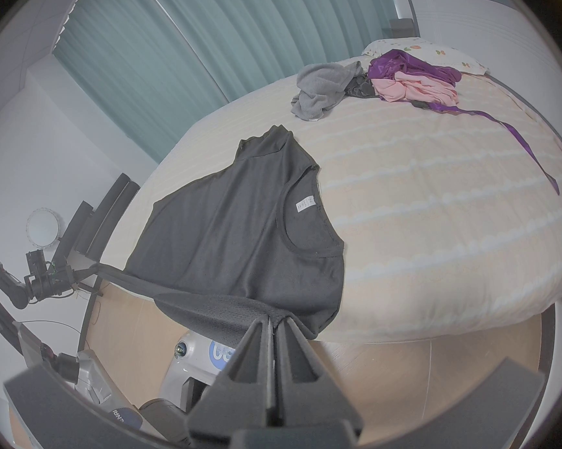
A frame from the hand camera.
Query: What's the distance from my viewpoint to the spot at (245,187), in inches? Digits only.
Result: 14.1
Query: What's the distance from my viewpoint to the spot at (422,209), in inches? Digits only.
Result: 7.5
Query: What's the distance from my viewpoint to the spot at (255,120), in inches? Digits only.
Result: 23.8
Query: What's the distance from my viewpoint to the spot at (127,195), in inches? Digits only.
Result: 68.1
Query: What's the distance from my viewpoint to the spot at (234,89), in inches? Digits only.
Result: 52.1
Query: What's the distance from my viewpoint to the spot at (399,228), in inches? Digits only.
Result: 7.5
